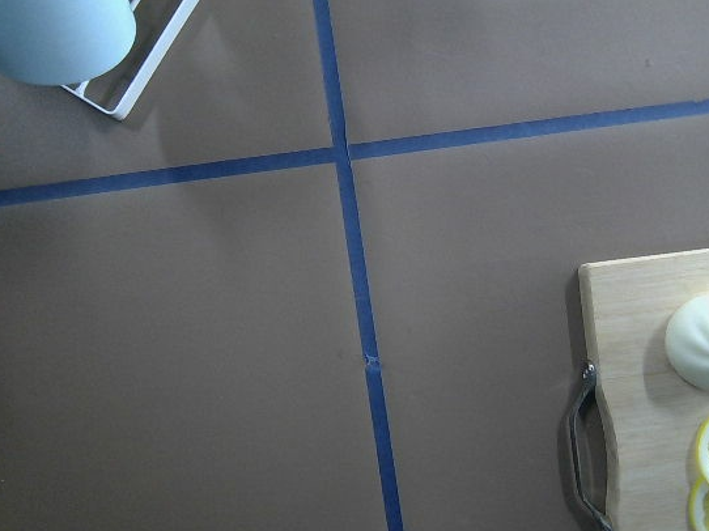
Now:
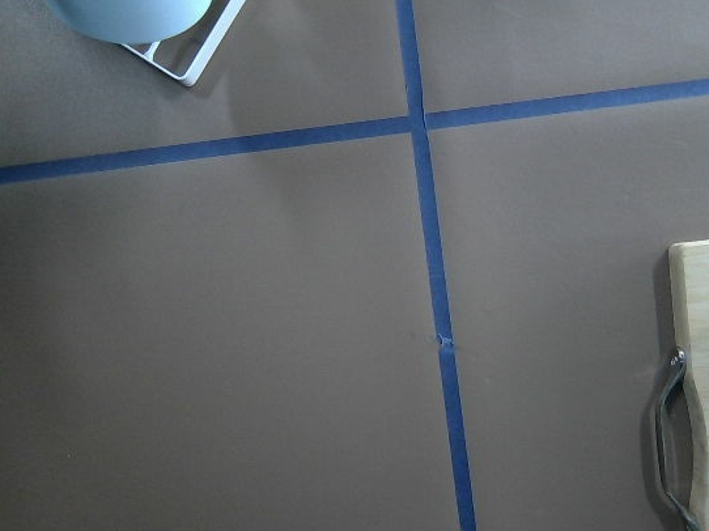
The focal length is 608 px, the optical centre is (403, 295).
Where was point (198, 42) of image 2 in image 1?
[127, 79]
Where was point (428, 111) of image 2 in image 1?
[351, 143]
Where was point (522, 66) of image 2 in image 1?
[439, 100]
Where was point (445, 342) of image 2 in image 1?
[371, 360]
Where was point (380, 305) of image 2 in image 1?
[308, 326]
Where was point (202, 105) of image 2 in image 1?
[133, 138]
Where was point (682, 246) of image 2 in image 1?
[588, 266]
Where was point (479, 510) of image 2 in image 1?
[407, 521]
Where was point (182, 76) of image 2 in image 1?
[113, 110]
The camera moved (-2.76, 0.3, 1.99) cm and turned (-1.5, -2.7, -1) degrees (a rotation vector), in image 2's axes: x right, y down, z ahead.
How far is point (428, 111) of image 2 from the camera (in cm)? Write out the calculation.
In image 1: (351, 143)
Lens distortion: small
Without the rotation = (351, 143) rotated by (1.5, 2.7, 1) degrees = (382, 126)
Disparity in x = 382 - 428 = -46 px
Pixels from centre = 382 - 403 = -21 px
Depth = (focal length * move right - pixels from centre * move ahead) / disparity = (608 * (-2.76) - (-21) * 1.99) / (-46) = (-1678.08 - (-41.79)) / (-46) = -1636.29 / (-46) = 35.6 cm
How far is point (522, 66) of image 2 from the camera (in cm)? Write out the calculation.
In image 1: (439, 100)
Lens distortion: small
Without the rotation = (439, 100) rotated by (1.5, 2.7, 1) degrees = (472, 82)
Disparity in x = 472 - 522 = -50 px
Pixels from centre = 472 - 403 = 69 px
Depth = (focal length * move right - pixels from centre * move ahead) / disparity = (608 * (-2.76) - 69 * 1.99) / (-50) = (-1678.08 - 137.31) / (-50) = -1815.39 / (-50) = 36.3 cm
